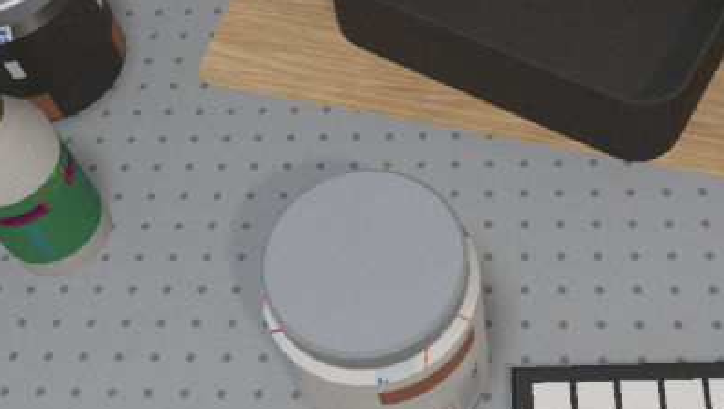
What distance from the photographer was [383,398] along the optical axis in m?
0.42

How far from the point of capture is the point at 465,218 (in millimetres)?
548

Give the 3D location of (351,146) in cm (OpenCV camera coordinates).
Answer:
(-0.5, -3.1, 57.8)

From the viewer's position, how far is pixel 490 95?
571 mm

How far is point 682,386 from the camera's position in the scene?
0.47 metres

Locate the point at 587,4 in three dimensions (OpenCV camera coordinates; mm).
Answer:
(126, -112, 599)

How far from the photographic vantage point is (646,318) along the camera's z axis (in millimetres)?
510

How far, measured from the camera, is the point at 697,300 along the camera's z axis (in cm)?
51.0

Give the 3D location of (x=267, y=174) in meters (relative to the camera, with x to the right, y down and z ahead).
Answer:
(-0.049, -0.016, 0.577)

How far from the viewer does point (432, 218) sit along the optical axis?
1.375ft

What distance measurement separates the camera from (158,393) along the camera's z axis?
527mm

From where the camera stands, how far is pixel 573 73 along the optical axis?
0.58 meters
